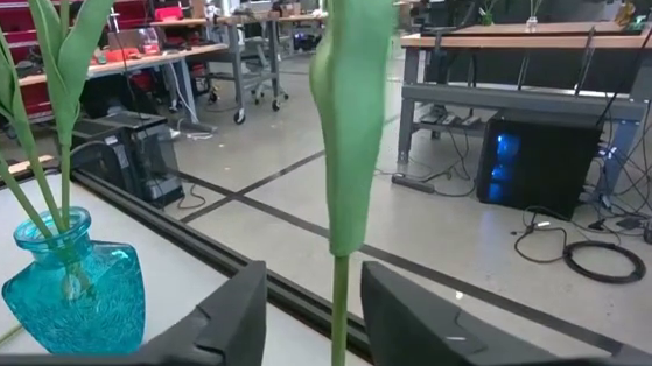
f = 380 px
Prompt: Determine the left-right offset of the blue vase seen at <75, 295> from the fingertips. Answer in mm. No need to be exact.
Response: Left: 143 millimetres

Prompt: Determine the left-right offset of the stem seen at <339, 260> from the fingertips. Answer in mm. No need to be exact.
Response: Right: 6 millimetres

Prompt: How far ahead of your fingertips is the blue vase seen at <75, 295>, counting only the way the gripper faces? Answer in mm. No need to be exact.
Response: Approx. 110 millimetres

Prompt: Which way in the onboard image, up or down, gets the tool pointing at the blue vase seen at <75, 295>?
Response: Down

